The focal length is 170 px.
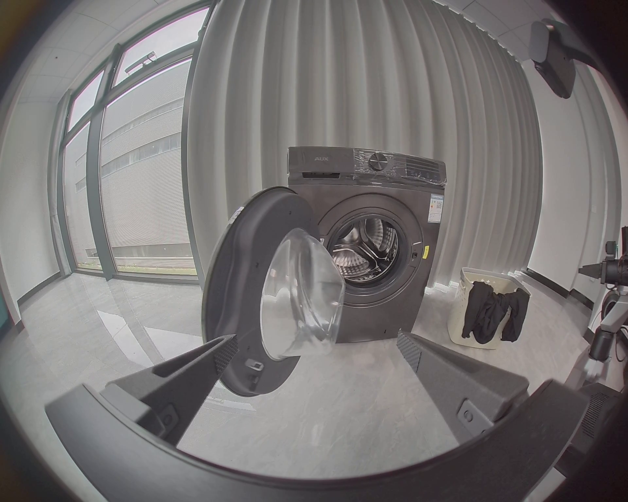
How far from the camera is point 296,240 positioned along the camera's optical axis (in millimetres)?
332

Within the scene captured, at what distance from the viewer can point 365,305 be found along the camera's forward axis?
0.688 m

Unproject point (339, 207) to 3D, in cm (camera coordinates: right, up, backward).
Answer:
(8.7, 14.6, -55.9)

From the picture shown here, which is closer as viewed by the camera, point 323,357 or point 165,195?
point 323,357

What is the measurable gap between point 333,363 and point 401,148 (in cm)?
120.2

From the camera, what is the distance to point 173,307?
96.4cm

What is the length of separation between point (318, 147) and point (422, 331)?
1031mm

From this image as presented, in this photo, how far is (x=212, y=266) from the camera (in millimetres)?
181

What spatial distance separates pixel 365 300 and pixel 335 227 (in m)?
0.338

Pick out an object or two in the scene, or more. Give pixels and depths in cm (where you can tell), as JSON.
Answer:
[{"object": "door", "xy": [262, 287], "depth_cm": 24.2}, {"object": "large window", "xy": [130, 163]}]

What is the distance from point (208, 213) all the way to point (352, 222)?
0.884 metres

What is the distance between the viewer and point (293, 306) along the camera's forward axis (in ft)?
0.868

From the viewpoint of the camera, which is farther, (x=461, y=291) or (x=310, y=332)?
(x=461, y=291)

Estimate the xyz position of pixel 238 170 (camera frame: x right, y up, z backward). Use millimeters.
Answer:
(-432, 466, -874)

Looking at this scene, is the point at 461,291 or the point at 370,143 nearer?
the point at 461,291

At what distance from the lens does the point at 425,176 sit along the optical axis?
1.669 ft

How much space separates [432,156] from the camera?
839mm

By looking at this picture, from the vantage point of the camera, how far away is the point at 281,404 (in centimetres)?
48.1
